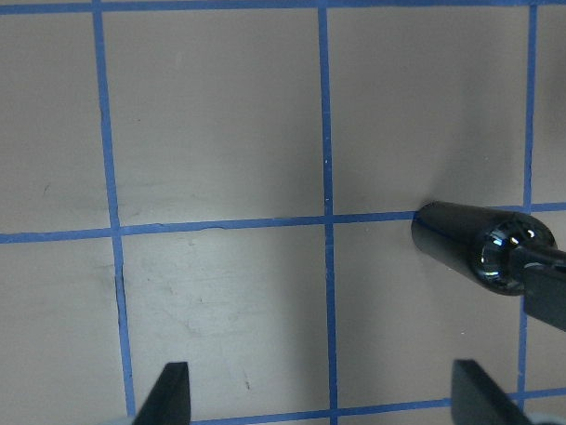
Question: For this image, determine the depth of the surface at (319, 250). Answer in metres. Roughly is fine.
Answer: Roughly 0.50 metres.

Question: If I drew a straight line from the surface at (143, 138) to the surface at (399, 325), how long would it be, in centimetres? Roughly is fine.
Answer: I get 37 centimetres.

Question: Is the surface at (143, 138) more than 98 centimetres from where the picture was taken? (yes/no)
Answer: No.

